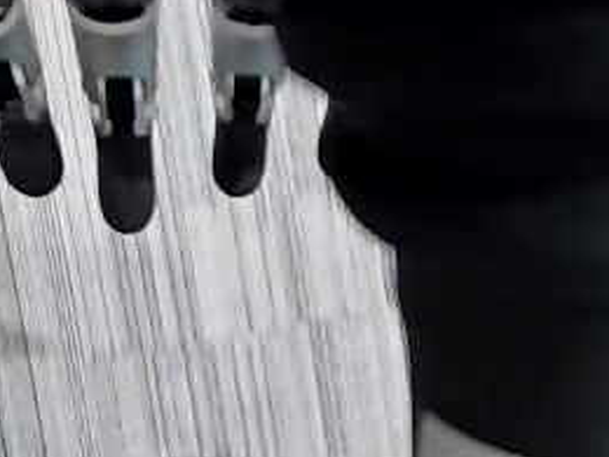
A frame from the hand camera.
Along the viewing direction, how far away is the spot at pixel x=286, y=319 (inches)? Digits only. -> 24.0
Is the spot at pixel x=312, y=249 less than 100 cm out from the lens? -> Yes.
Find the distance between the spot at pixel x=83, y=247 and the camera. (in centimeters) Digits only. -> 53.3
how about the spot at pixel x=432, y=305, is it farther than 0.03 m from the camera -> Yes.
